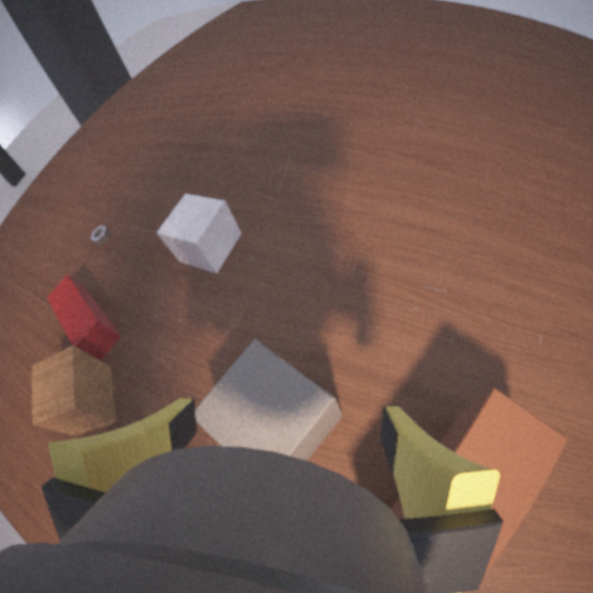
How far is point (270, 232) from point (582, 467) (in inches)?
12.12

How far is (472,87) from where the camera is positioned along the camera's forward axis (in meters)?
0.374

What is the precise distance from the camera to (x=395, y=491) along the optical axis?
0.191 meters

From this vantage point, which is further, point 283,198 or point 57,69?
point 57,69

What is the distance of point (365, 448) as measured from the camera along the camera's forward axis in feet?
0.683

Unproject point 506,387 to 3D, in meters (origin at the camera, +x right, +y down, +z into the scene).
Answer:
(0.142, 0.060, 0.206)

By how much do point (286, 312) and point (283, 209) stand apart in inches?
4.10

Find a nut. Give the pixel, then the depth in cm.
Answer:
[101,236], 34.2 cm

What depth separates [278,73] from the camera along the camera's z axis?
46.0 cm

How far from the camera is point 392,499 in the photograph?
0.189 metres

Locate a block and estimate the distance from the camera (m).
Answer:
(268, 407), 0.177 m

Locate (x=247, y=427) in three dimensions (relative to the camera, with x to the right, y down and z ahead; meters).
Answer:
(-0.026, 0.067, 0.173)

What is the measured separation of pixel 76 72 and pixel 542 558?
165.8cm

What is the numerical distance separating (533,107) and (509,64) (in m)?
0.133

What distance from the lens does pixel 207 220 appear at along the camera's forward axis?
26.7cm

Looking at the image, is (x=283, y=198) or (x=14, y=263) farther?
(x=14, y=263)

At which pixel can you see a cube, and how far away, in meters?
(72, 393), 0.211 meters

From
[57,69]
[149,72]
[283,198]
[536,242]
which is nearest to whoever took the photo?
[536,242]

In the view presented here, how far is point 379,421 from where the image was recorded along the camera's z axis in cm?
21.5

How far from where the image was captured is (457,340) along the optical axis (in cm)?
22.9
